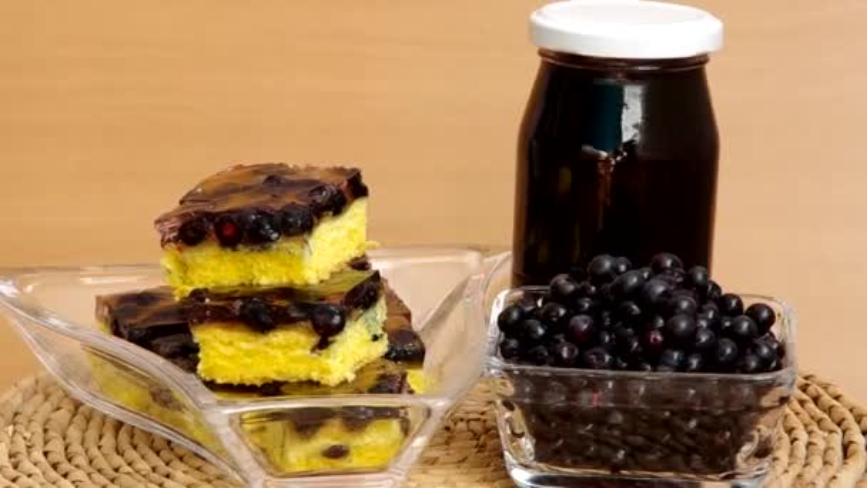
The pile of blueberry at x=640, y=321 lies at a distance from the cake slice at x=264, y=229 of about 130 mm.
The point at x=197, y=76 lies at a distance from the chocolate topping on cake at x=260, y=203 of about 310 mm.
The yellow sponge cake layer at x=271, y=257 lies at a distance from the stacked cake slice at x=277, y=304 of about 22 mm.
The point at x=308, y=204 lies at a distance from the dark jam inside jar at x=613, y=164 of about 115 mm.
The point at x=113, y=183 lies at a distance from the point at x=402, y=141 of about 139 mm.
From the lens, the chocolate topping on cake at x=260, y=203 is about 784 mm away.
